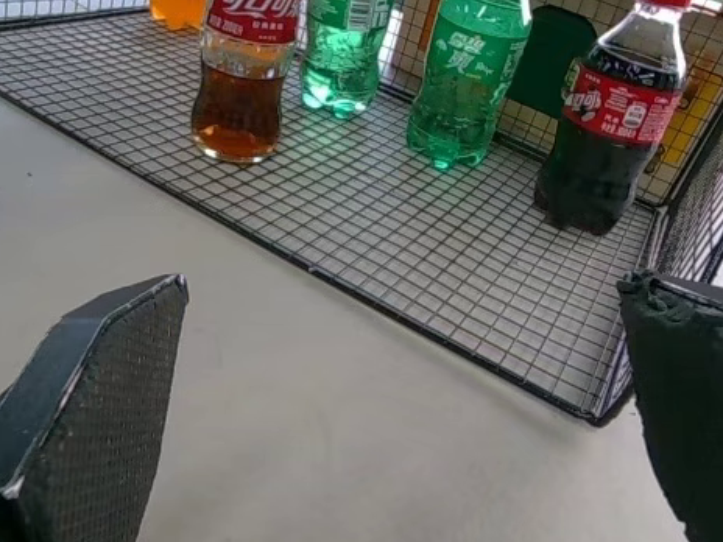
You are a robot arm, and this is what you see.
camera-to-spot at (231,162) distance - 367mm
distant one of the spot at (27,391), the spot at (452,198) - the spot at (452,198)
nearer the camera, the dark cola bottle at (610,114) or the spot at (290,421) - the spot at (290,421)
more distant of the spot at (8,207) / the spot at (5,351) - the spot at (8,207)
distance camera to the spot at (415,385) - 251mm
